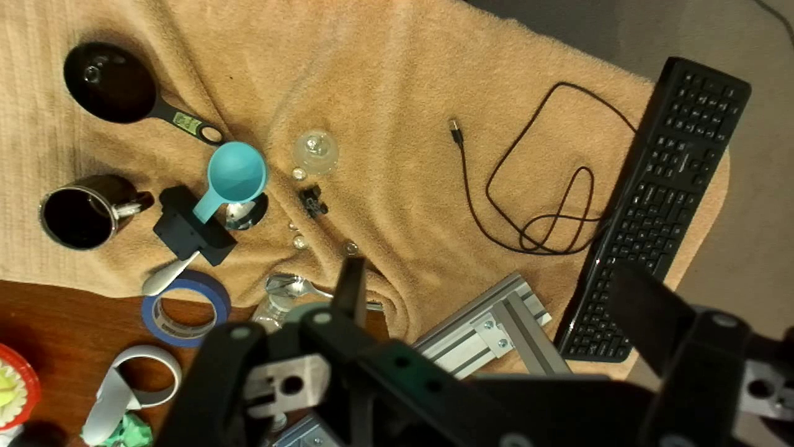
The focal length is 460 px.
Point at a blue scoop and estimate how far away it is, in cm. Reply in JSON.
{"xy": [236, 169], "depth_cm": 53.8}
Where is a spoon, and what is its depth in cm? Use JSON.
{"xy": [285, 284], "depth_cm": 61.2}
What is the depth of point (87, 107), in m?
0.50
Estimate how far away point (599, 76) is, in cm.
58.6
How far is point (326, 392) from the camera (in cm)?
11.7
